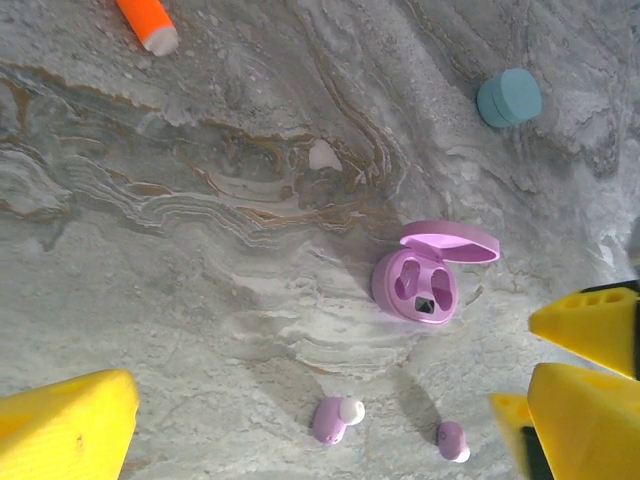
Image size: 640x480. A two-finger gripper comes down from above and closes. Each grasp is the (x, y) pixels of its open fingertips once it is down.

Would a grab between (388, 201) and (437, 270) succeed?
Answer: No

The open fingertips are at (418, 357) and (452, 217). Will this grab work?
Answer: Yes

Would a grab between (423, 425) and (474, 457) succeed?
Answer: Yes

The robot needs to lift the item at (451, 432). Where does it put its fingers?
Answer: [[431, 445], [468, 439]]

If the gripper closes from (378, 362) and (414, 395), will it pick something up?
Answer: No

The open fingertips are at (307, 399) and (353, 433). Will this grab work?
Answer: Yes

